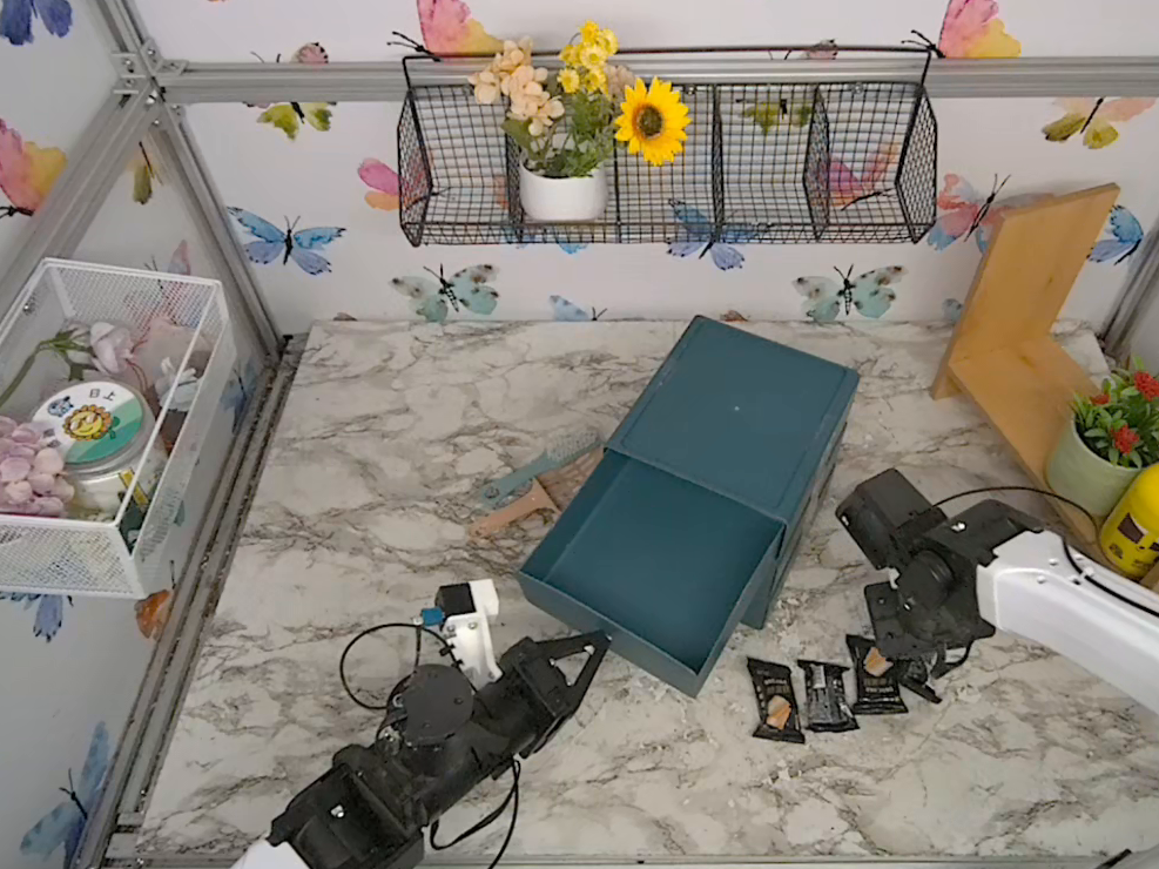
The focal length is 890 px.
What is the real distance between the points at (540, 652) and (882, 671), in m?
0.398
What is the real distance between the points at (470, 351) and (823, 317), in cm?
49.7
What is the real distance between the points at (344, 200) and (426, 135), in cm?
18.0
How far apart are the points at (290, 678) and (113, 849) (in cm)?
21.0
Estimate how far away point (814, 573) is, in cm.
100.1
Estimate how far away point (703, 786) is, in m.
0.859
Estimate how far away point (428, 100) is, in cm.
95.1
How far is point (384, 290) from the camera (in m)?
1.211
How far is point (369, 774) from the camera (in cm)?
61.3
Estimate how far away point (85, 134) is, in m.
0.877
